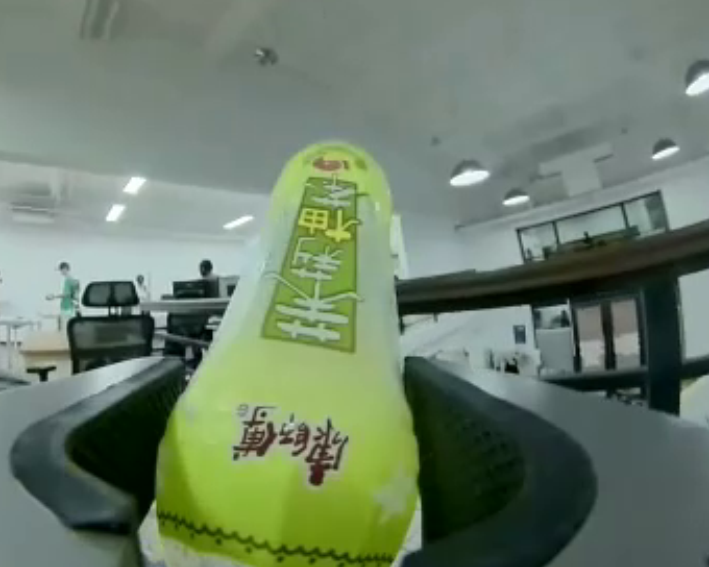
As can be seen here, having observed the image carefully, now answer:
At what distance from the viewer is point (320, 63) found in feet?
10.00

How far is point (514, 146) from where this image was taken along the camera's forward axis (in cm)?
556.0

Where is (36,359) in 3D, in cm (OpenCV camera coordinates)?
(-167.3, 53.6, 122.9)

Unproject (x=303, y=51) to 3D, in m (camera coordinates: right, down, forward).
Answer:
(-0.480, -2.521, 2.806)

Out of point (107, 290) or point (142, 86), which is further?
point (142, 86)

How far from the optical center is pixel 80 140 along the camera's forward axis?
1.80m

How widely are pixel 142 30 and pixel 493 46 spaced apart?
13.133 ft

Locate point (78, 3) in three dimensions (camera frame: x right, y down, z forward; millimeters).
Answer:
(-2200, -2191, 1266)

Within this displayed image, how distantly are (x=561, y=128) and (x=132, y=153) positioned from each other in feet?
21.95

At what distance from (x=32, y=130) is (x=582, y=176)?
776.2 cm

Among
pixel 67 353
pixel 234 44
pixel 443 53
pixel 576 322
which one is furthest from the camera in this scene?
pixel 576 322

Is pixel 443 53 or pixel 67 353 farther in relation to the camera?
pixel 443 53

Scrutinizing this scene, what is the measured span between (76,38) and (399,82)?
3732 mm

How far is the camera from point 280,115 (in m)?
3.36

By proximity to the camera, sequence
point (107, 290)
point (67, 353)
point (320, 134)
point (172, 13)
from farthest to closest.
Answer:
point (320, 134) → point (172, 13) → point (107, 290) → point (67, 353)

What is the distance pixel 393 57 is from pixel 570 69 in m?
2.68

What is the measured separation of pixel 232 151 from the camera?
2.97m

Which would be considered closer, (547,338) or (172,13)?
(172,13)

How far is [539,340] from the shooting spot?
752.9 cm

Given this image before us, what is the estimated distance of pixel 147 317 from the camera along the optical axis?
1.68 metres

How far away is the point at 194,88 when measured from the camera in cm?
252.9

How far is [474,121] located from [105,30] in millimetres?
5176

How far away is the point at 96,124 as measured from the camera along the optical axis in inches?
74.15
